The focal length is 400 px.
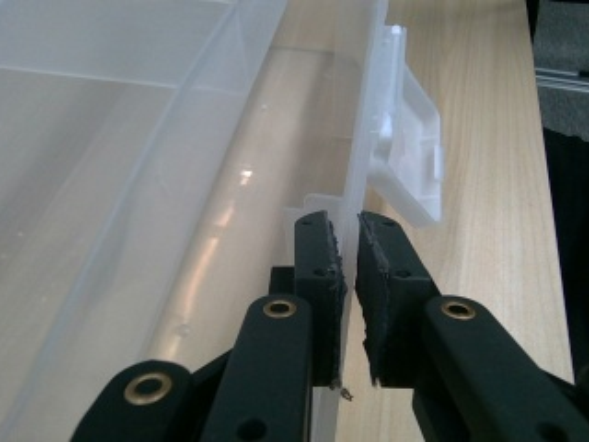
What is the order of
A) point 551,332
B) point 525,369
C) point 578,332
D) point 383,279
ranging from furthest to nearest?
1. point 578,332
2. point 551,332
3. point 383,279
4. point 525,369

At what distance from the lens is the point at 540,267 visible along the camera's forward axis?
20.6cm

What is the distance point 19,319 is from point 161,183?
0.334 feet

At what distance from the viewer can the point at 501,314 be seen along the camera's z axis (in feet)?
0.636

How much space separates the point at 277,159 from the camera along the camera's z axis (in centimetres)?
25.4

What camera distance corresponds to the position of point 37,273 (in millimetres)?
218

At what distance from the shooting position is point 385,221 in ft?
0.318

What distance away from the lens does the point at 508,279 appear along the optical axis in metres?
0.204

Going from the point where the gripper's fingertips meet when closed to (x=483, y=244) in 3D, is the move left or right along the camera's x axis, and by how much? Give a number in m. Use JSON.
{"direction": "right", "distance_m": 0.089}

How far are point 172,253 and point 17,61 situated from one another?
23.5cm

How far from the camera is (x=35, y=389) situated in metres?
0.185

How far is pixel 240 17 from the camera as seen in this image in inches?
13.56

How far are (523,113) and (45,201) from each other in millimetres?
316

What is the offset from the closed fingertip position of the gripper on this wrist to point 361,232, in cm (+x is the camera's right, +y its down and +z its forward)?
(0.2, -0.3, -1.7)

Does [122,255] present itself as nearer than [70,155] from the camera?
Yes

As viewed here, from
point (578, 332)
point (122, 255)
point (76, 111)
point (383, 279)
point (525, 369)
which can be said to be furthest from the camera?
point (76, 111)

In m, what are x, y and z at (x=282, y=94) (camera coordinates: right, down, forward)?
(-0.008, -0.091, 0.287)

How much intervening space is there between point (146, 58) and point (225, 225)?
17.8cm

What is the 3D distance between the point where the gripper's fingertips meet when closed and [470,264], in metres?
0.127

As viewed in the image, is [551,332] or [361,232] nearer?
[361,232]

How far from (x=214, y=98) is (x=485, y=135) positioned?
0.188m

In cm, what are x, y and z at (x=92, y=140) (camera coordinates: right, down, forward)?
(-13.5, -5.4, 27.0)

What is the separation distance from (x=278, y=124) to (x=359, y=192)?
17.4cm

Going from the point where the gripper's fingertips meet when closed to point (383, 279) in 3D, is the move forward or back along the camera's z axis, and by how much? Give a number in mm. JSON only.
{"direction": "back", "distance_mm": 35}

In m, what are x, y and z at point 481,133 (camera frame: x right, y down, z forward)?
(0.124, -0.058, 0.260)

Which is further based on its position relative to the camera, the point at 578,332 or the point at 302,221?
the point at 578,332

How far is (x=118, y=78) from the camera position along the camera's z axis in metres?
0.306
